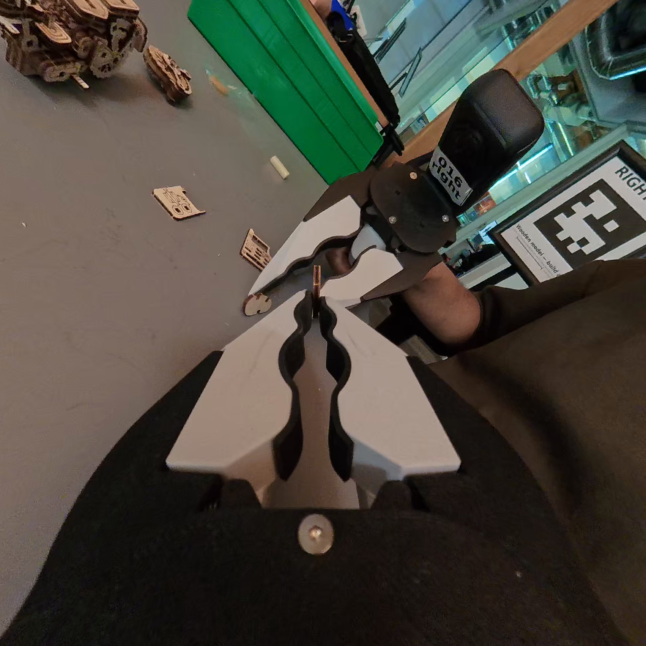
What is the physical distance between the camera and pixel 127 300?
0.478 ft

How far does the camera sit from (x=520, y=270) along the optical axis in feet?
2.52

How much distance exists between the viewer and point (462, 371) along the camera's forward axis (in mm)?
351

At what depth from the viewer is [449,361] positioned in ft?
1.24

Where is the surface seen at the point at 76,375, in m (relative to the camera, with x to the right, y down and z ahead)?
(-0.094, 0.020, 0.116)

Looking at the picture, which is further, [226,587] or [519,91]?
[519,91]

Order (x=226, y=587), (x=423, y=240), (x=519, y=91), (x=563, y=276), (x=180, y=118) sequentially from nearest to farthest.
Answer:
1. (x=226, y=587)
2. (x=519, y=91)
3. (x=423, y=240)
4. (x=180, y=118)
5. (x=563, y=276)

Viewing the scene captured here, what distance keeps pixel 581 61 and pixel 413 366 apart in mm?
4719

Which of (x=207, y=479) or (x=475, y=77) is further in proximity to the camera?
(x=475, y=77)

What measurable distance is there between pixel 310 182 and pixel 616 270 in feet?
1.26

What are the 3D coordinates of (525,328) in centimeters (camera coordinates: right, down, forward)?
(22.9, 0.7, 34.7)

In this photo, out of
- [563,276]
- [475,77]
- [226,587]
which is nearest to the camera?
[226,587]

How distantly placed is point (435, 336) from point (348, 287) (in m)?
0.28

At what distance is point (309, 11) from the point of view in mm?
1265

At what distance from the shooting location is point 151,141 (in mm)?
215

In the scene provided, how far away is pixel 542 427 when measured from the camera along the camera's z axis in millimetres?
251

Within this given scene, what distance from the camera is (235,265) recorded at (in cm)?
22.0

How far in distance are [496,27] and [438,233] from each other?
5.80m

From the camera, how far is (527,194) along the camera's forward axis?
3.53 m

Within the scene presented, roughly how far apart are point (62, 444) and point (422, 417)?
11.8 cm

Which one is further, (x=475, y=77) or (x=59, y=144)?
(x=475, y=77)

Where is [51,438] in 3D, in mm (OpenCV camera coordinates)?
(-91, 39, 102)

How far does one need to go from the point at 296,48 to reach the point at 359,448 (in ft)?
1.58
